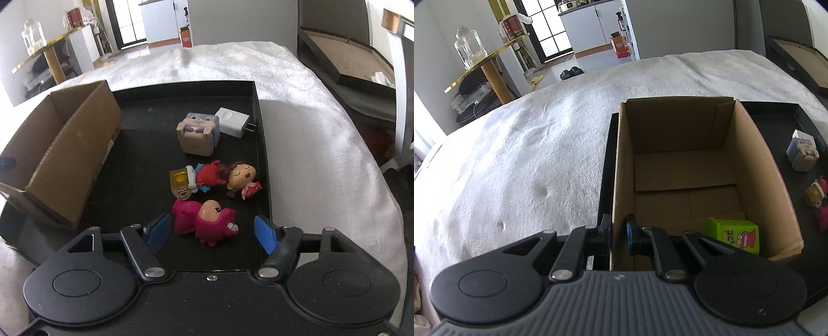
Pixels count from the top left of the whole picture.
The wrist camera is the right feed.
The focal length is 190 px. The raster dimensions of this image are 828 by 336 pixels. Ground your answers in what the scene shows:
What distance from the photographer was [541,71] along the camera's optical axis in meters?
2.319

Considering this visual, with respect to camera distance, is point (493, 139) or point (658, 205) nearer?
point (658, 205)

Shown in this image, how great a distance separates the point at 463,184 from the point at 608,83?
1.588 feet

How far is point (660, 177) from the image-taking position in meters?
0.224

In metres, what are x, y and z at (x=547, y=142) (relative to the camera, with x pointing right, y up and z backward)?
(-0.145, 0.058, -0.374)

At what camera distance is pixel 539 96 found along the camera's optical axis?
57.2 cm

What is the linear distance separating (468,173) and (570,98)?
0.357 m

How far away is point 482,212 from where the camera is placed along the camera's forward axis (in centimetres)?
29.4

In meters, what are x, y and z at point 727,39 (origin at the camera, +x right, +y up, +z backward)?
(0.885, 1.064, -1.089)

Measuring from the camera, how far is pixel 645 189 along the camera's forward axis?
8.54 inches

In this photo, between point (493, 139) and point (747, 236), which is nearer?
point (747, 236)

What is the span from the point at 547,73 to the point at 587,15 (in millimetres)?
935

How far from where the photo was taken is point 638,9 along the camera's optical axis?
38.14 inches

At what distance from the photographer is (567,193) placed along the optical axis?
10.46 inches

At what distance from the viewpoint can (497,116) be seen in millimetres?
585

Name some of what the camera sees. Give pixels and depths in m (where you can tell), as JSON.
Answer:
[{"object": "open cardboard box", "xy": [699, 165], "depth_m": 0.224}, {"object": "green toy block", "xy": [733, 234], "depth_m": 0.126}, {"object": "white fluffy bed cover", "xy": [530, 155], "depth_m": 0.357}, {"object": "glass jar", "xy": [469, 48]}]

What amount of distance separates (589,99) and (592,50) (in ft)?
7.272

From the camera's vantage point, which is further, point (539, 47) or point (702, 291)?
point (539, 47)
